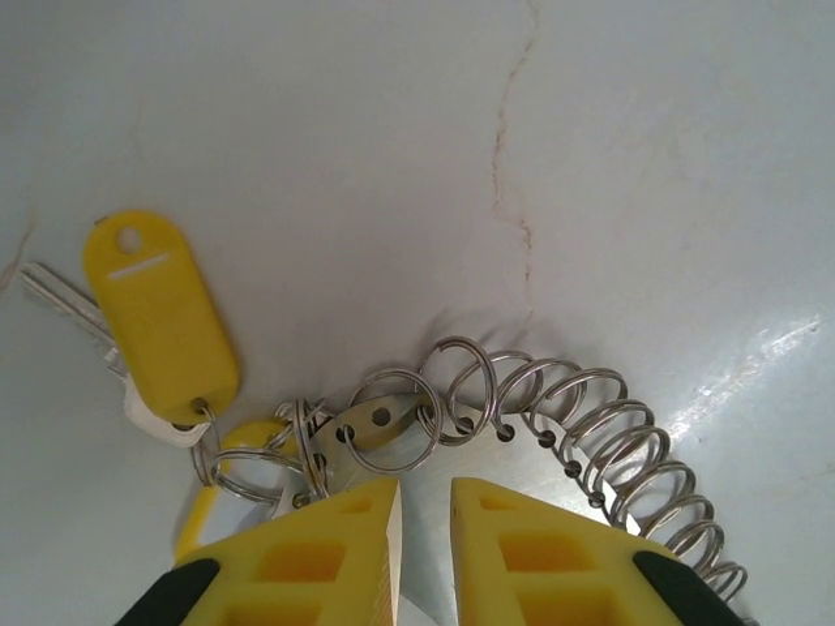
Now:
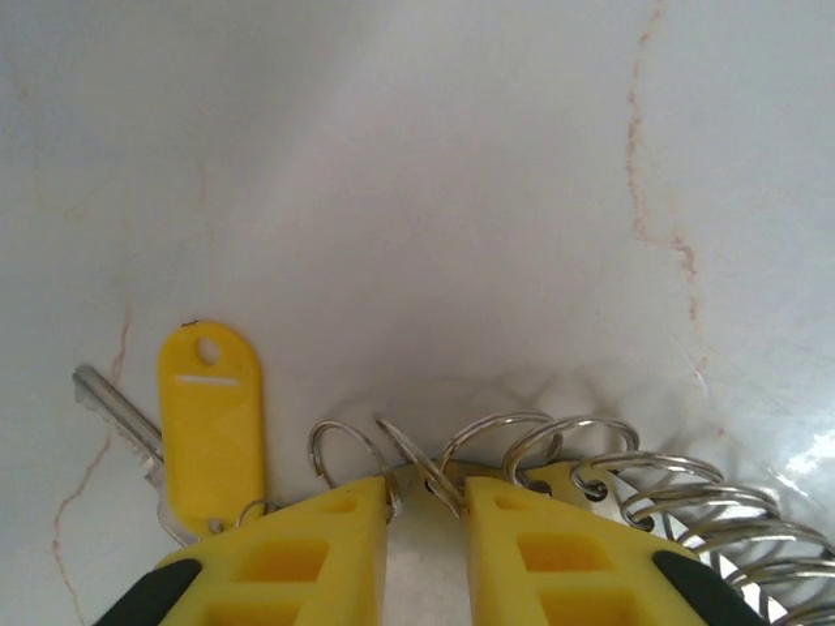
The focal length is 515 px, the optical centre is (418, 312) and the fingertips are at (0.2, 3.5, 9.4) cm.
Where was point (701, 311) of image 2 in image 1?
[533, 275]
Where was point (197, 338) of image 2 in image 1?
[115, 232]
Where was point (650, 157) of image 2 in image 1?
[509, 158]
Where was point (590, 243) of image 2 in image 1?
[461, 215]
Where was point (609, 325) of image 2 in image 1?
[469, 279]
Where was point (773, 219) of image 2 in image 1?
[585, 216]
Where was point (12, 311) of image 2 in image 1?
out of view
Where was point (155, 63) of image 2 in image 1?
out of view
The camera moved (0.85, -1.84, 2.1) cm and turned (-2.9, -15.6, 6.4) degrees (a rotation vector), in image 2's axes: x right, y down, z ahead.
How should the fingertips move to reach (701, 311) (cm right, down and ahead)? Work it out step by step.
Same point in image 1: (533, 275)
Lens distortion: small
Corrected for the turn = (533, 275) rotated by (2.9, 15.6, -6.4) degrees = (688, 221)
Parallax in y = 221 - 311 = -90 px
Pixels from centre = 221 - 312 = -91 px
Depth = (focal length * move down - pixels from centre * move ahead) / parallax = (515 * (-1.84) - (-91) * 2.1) / (-90) = (-947.6 - (-191.1)) / (-90) = -756.5 / (-90) = 8.4 cm
Right of the camera = (x - centre x) * depth / focal length = (701 - 418) * 8.4 / 515 = 4.6 cm
Down from the camera = (y - centre y) * depth / focal length = (311 - 312) * 8.4 / 515 = 0.0 cm
Offset = (right, down, depth) - fingertips = (4.6, 0.0, 8.4) - (0.2, 3.5, 9.4) = (4.4, -3.5, -1.0) cm
Would the fingertips close on that exact spot? no
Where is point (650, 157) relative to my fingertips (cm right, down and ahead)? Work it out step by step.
Same point in image 1: (509, 158)
Lens distortion: small
Corrected for the turn = (509, 158) rotated by (2.9, 15.6, -6.4) degrees = (646, 95)
Parallax in y = 95 - 157 = -62 px
Pixels from centre = 95 - 312 = -217 px
Depth = (focal length * move down - pixels from centre * move ahead) / parallax = (515 * (-1.84) - (-217) * 2.1) / (-62) = (-947.6 - (-455.7)) / (-62) = -491.9 / (-62) = 7.9 cm
Right of the camera = (x - centre x) * depth / focal length = (650 - 418) * 7.9 / 515 = 3.6 cm
Down from the camera = (y - centre y) * depth / focal length = (157 - 312) * 7.9 / 515 = -2.4 cm
Offset = (right, down, depth) - fingertips = (3.6, -2.4, 7.9) - (0.2, 3.5, 9.4) = (3.4, -5.9, -1.5) cm
Would the fingertips close on that exact spot? no
